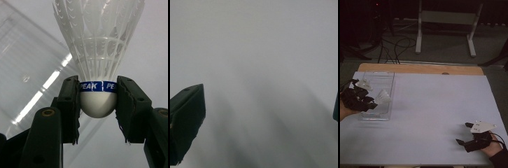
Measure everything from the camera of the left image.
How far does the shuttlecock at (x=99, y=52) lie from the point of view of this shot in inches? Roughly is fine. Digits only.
3

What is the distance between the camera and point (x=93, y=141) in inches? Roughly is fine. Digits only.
10

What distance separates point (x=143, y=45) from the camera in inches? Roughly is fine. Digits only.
11

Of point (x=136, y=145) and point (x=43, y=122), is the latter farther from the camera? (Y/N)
N

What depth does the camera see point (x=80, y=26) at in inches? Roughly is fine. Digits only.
3

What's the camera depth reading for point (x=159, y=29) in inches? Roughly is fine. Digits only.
12

